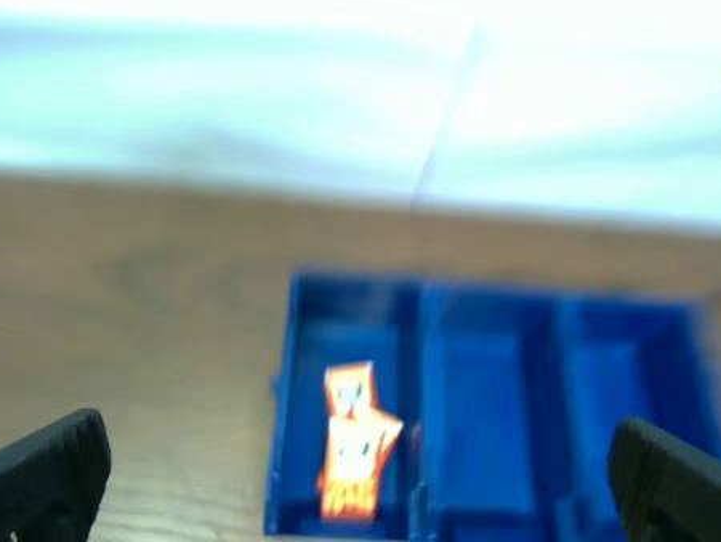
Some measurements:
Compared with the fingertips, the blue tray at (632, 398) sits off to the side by twenty-two centimetres to the right.
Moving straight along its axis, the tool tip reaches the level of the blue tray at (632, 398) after twenty-seven centimetres.
